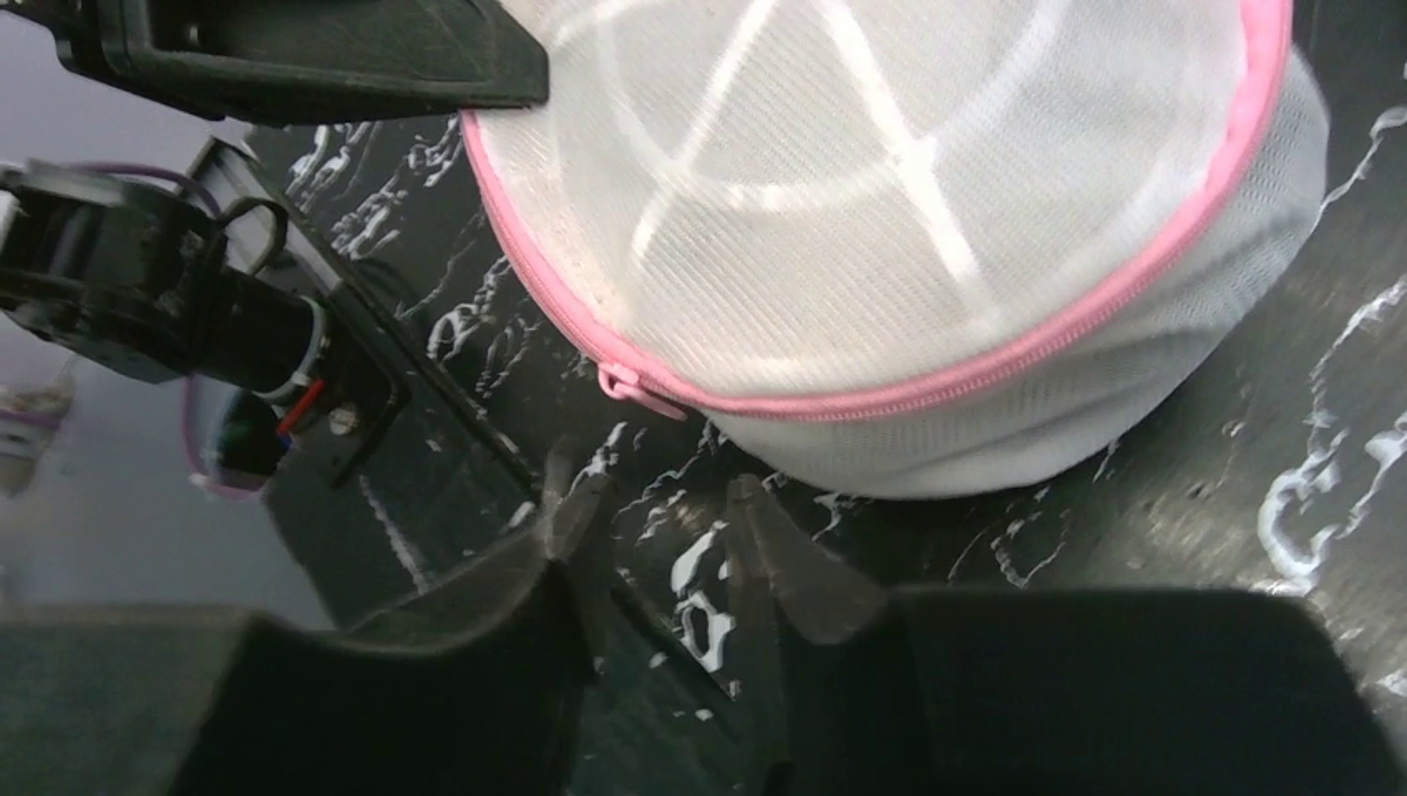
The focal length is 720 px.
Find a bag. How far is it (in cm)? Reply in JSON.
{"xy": [896, 228], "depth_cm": 11.9}
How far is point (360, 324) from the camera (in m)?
0.425
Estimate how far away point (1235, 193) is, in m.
0.114
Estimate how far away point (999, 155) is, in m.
0.113
